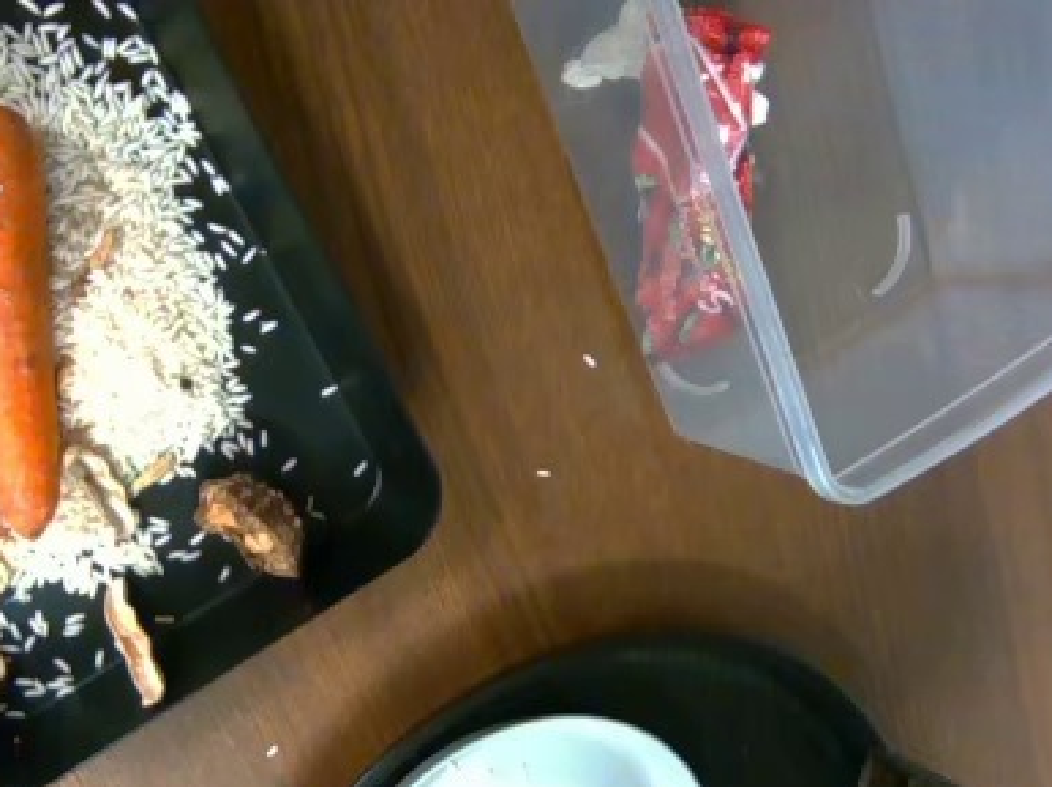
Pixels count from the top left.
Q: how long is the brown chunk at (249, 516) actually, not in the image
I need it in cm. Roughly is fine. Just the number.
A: 4
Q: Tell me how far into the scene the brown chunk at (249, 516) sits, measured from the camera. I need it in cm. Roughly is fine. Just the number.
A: 31
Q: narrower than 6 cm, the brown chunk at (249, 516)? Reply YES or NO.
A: YES
